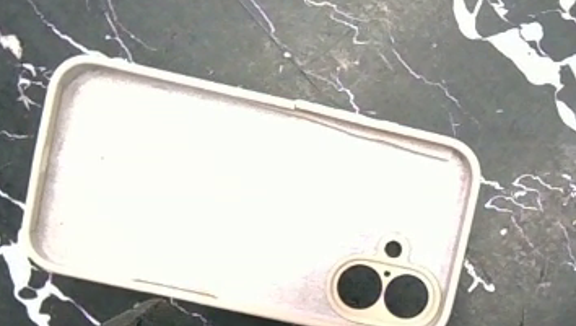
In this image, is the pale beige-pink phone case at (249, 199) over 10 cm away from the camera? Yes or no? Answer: Yes.
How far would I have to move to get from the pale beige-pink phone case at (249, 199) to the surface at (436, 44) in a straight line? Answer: 8.7 cm.
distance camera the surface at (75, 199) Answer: 26.4 cm.
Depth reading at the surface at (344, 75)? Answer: 25.6 cm.
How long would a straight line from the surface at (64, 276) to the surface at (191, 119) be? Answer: 7.3 cm.
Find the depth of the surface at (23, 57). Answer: 26.6 cm.
